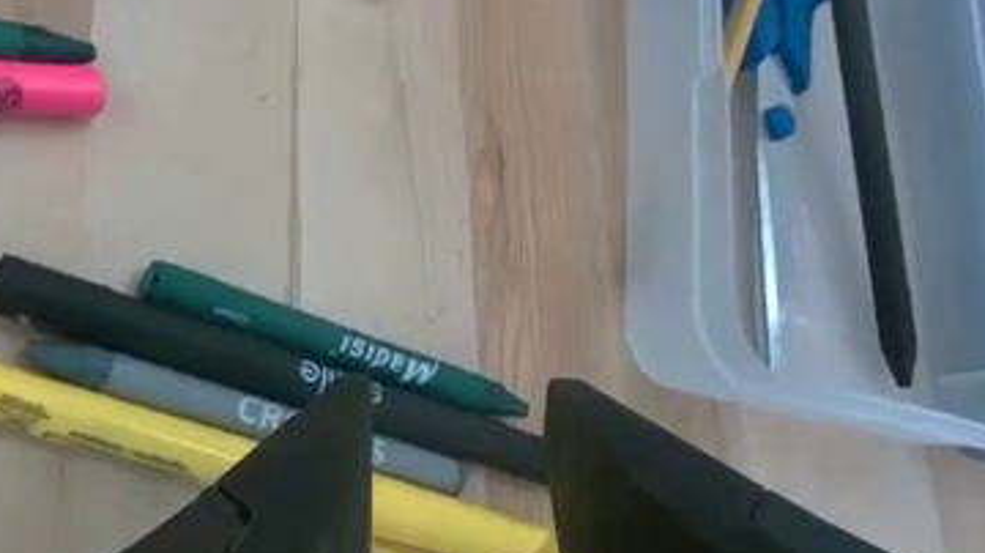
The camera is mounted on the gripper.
Q: fingers -> the yellow highlighter at (469,548): lateral, vertical, depth? Reply in plain English.
A: Move the gripper 0.3 in right, 2.3 in down and 1.9 in forward.
Q: The gripper must shift which way to line up with the grey pen at (86,365), left or right? Reply in plain English.
A: I'd say left.
Q: Along the gripper's forward direction, how far do the fingertips have left to the grey pen at (86,365)? Reply in plain English.
A: That'd be 1.4 in.
